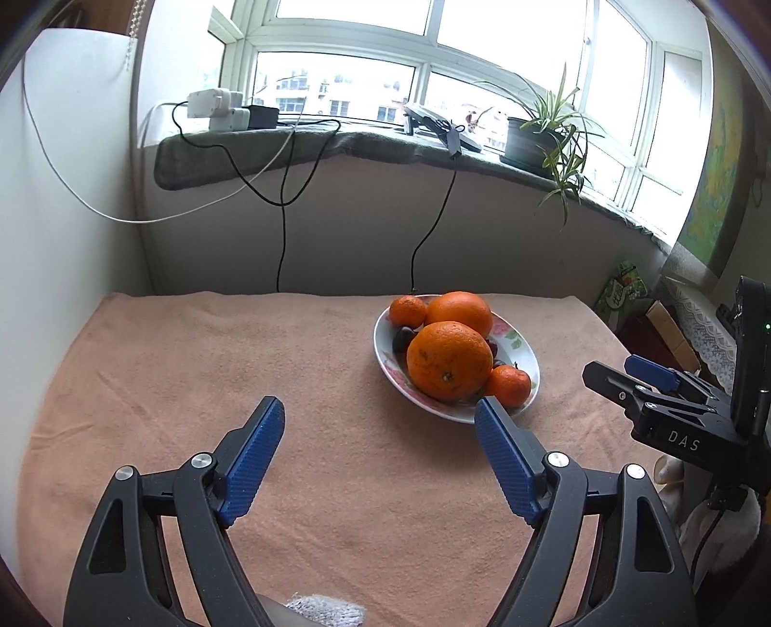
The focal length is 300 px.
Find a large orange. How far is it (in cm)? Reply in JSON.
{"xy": [448, 358], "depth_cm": 22.5}
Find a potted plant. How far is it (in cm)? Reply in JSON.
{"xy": [547, 144], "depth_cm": 46.6}
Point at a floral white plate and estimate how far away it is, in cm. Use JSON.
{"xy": [512, 347], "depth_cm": 31.4}
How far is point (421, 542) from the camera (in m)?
0.162
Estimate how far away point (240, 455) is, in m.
0.075
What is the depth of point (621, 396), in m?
0.129
